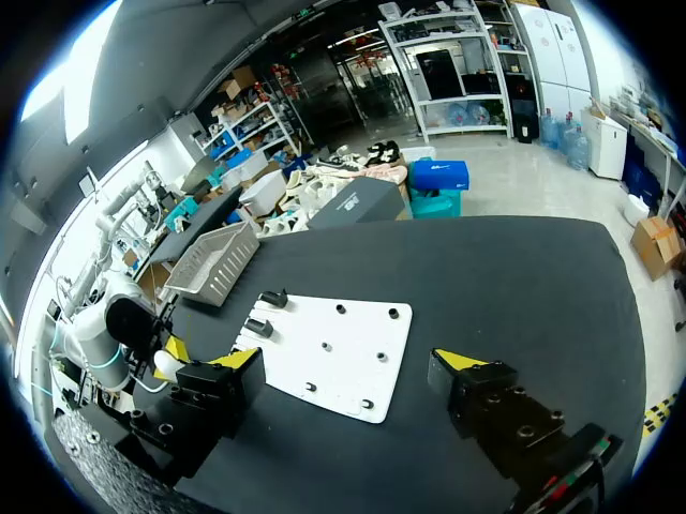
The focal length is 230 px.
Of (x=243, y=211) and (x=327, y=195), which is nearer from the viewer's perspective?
(x=327, y=195)

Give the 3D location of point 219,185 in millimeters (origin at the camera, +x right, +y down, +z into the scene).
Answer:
(-1971, -1281, 2905)

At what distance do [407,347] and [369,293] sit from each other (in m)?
0.11

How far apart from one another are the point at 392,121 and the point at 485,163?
7.458 feet

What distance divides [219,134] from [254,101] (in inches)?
47.47

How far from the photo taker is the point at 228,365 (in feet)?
0.27

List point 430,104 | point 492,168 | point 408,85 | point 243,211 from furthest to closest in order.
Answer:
point 430,104
point 408,85
point 492,168
point 243,211

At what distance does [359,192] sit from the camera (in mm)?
827

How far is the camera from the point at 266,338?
35.2cm

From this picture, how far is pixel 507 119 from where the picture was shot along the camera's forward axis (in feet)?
5.72

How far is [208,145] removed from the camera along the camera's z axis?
3.62 metres

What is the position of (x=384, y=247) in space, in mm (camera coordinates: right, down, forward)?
(65, -38, 396)

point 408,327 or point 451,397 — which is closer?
point 451,397

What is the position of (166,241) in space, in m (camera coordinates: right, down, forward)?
(-1.766, -0.270, 1.679)

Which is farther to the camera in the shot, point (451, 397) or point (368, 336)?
point (368, 336)

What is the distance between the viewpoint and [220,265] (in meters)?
0.49

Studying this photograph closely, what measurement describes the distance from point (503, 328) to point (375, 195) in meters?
0.66

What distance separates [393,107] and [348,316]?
13.429 ft

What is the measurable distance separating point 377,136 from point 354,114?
2.867 feet

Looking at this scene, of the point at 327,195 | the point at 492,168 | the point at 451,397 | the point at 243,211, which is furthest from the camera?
the point at 492,168

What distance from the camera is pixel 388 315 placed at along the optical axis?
293mm

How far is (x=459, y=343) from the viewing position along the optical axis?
0.773ft

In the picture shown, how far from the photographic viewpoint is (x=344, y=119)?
12.346 ft
